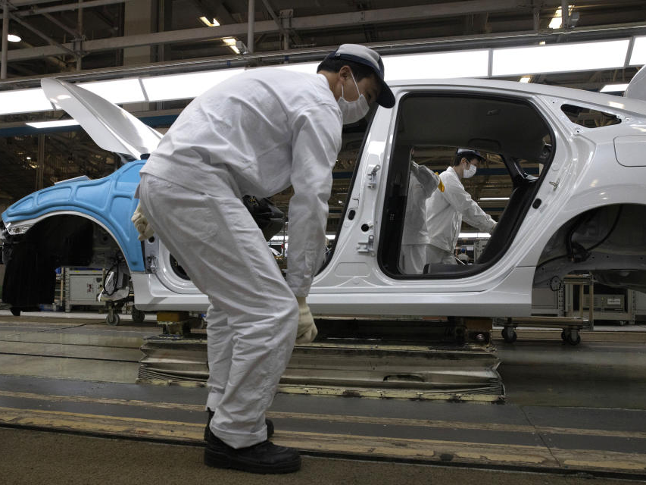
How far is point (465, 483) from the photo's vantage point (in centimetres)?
146

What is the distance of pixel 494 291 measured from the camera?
2509mm

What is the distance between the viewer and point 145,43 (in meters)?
7.29

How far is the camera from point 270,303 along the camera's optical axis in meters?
1.51

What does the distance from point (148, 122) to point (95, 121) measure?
4583 mm

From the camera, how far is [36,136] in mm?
13552

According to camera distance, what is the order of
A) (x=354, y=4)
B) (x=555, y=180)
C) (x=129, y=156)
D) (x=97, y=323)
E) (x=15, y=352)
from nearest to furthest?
(x=555, y=180) < (x=129, y=156) < (x=15, y=352) < (x=97, y=323) < (x=354, y=4)

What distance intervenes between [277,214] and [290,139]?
1857 mm

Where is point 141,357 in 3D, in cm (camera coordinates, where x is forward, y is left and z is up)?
(404, 154, -97)

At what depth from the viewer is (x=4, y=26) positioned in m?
6.48

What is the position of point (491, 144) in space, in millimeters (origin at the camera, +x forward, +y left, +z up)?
(3737, -1343, 783)

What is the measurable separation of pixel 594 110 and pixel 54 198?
137 inches

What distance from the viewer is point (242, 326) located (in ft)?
5.00

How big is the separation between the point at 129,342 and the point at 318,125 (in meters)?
4.04

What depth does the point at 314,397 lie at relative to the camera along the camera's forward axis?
2648 mm

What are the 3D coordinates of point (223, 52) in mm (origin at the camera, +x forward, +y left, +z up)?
(9546, 1991, 3814)

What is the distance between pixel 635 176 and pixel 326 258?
5.44 feet

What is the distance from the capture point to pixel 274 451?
1.57 metres

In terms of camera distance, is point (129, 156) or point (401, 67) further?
point (401, 67)

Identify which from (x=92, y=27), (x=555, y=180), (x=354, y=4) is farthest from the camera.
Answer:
(x=92, y=27)

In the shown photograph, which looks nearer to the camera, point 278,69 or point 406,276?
point 278,69

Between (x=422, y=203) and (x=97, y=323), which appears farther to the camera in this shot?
(x=97, y=323)

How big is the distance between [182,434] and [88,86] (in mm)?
5658
